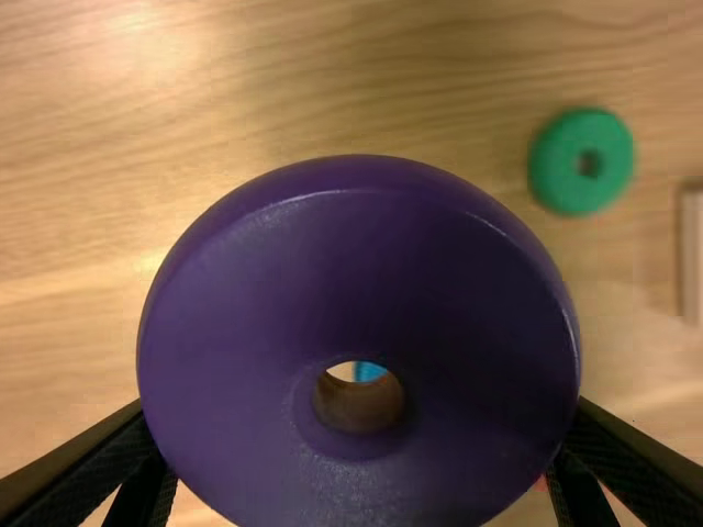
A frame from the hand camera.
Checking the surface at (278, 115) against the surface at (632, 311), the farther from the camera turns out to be the surface at (632, 311).
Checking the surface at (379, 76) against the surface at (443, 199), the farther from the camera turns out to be the surface at (379, 76).
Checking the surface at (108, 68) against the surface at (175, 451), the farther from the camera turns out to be the surface at (108, 68).
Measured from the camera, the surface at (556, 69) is 23.2 cm away.
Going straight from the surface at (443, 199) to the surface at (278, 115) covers 17.9 cm.
